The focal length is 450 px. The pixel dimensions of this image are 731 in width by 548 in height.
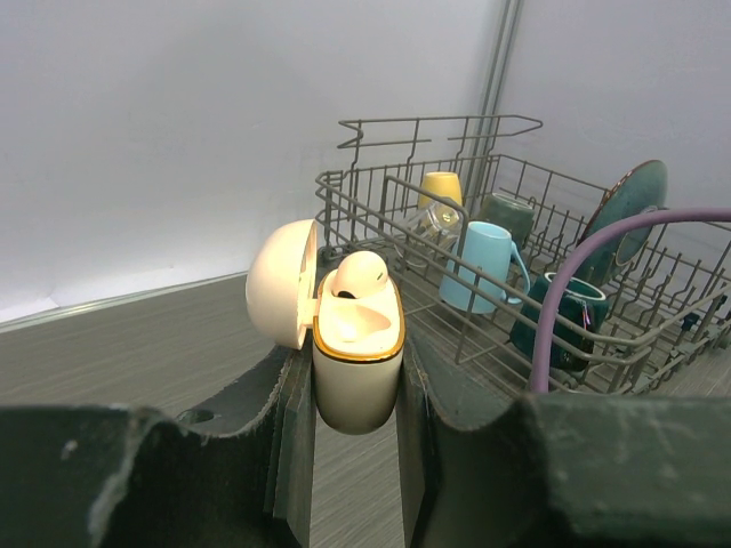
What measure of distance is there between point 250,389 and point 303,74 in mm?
658

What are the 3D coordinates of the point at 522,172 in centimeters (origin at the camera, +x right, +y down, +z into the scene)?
(31.8, -21.1, 91.1)

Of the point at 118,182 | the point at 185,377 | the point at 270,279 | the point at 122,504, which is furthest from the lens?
the point at 118,182

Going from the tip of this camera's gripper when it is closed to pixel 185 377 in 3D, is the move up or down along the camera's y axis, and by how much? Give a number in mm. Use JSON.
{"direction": "down", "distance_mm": 90}

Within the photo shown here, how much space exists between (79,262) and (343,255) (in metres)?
0.377

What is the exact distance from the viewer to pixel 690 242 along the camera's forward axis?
710 millimetres

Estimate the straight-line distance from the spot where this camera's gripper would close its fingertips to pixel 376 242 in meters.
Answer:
0.645

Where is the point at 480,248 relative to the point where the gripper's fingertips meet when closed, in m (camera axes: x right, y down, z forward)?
(0.145, -0.053, 0.410)

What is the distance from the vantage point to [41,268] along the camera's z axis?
0.555 meters

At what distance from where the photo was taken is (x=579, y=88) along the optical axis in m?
0.802

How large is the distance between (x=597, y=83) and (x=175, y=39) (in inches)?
26.83

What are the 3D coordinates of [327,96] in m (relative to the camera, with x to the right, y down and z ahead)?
(-0.061, -0.282, 0.700)

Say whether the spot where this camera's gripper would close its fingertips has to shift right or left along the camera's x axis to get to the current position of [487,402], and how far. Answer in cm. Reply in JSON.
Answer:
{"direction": "right", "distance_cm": 2.5}

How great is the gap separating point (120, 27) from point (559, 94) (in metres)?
0.722

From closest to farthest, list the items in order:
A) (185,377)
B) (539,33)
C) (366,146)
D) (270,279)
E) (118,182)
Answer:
(270,279) → (185,377) → (118,182) → (366,146) → (539,33)

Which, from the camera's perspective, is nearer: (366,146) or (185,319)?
(185,319)

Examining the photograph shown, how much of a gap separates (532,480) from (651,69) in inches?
34.71

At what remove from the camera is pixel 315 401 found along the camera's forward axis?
12.2 centimetres

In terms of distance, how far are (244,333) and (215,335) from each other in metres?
0.035

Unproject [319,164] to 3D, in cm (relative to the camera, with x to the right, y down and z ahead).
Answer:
(-7.8, -18.5, 74.5)

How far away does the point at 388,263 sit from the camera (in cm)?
73.4

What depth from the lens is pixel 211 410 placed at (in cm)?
7.7

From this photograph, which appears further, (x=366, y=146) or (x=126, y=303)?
(x=366, y=146)

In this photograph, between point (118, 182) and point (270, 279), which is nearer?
point (270, 279)

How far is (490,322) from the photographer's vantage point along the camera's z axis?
1.986ft

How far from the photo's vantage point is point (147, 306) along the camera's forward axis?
0.588m

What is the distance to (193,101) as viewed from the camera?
0.581 m
